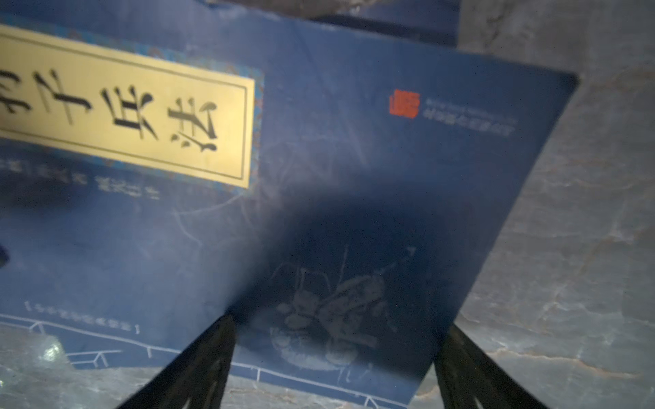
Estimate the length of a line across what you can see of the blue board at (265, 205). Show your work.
Real size ~ 12.9 cm
Opposite edges: (243, 376), (291, 19)
Size in the image = sqrt((291 - 243)**2 + (376 - 19)**2) = 360 px
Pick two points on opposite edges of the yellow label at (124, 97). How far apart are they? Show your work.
Real size ~ 3.1 cm
Opposite edges: (112, 159), (134, 54)
Size in the image = sqrt((134 - 112)**2 + (159 - 54)**2) = 107 px
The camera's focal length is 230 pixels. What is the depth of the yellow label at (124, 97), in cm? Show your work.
Distance = focal length * real size / size in the image = 230 * 3.1 / 107 = 6.7 cm
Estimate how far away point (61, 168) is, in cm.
7.4
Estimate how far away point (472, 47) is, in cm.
7.7
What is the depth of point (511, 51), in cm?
7.6
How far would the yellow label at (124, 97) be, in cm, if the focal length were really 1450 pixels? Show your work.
Distance = focal length * real size / size in the image = 1450 * 3.1 / 107 = 42.0 cm
